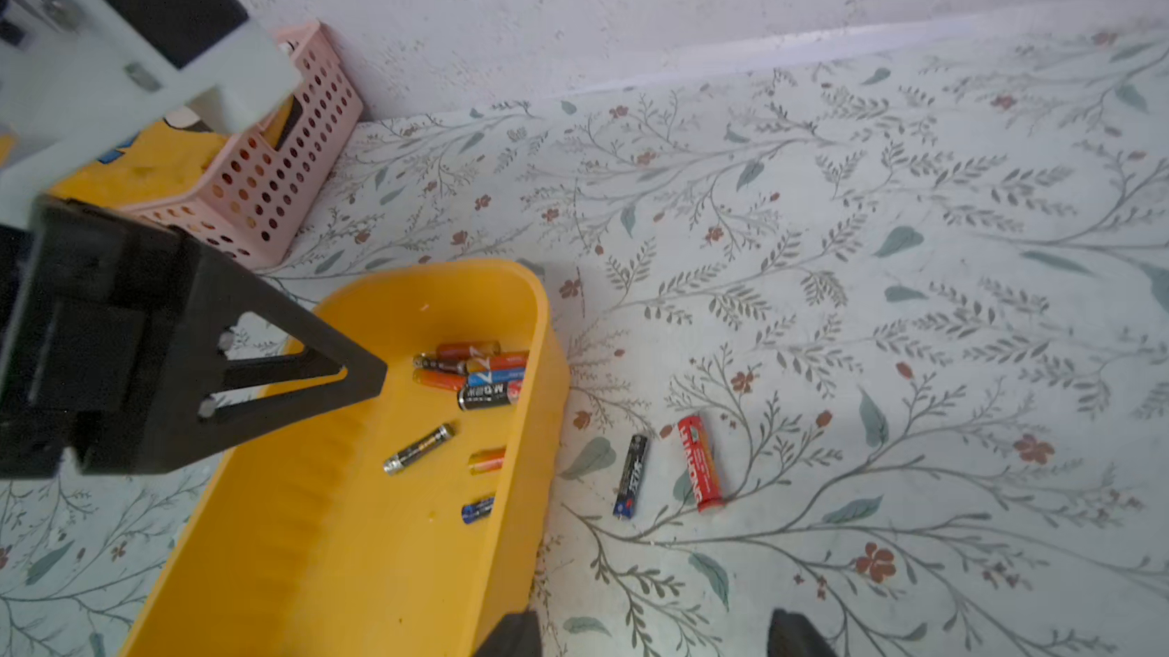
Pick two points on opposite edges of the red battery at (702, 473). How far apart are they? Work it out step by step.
Actual size ≈ 4.6 cm
Edges: (689, 416), (711, 507)
Apparent size = √((711 − 689)² + (507 − 416)²) = 94 px
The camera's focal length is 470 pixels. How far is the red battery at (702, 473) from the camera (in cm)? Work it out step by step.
Distance = focal length × actual size / apparent size = 470 × 4.6 / 94 = 23.0 cm
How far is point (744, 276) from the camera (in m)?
0.306
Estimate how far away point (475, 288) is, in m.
0.282
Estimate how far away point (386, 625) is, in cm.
24.4
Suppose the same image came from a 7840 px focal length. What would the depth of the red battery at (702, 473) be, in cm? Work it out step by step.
Distance = focal length × actual size / apparent size = 7840 × 4.6 / 94 = 383.7 cm
